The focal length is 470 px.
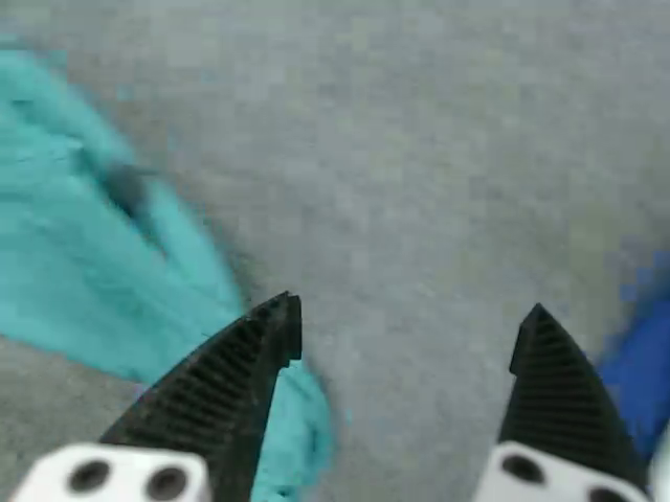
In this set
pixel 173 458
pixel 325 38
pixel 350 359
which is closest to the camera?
pixel 173 458

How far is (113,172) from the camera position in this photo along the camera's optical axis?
22.1 centimetres

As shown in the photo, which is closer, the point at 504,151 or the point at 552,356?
the point at 552,356

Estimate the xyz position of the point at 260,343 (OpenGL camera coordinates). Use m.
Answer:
(-0.016, -0.023, -0.110)

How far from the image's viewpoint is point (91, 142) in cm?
21.7

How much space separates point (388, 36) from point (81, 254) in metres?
0.18

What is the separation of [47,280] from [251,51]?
0.486 feet

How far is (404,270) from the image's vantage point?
0.23 metres

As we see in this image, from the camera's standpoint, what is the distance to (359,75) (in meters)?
0.22

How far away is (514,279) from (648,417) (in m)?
0.09

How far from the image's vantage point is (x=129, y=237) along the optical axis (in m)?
0.22

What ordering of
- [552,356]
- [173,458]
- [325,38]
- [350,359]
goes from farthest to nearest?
[350,359] > [325,38] > [552,356] > [173,458]

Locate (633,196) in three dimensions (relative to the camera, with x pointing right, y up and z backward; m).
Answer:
(0.147, 0.024, -0.230)

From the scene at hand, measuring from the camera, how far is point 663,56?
0.22m

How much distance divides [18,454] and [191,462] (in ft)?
0.79

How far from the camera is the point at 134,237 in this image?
0.727ft

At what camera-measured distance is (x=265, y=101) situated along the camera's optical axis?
22.1cm

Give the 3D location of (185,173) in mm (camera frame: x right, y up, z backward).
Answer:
(-67, 34, -226)

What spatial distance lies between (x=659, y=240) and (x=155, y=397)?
0.24 m

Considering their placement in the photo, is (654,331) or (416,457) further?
(416,457)

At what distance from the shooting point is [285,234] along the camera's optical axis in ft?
0.76

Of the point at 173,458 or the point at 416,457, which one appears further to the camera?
the point at 416,457

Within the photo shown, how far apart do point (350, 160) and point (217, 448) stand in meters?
0.17
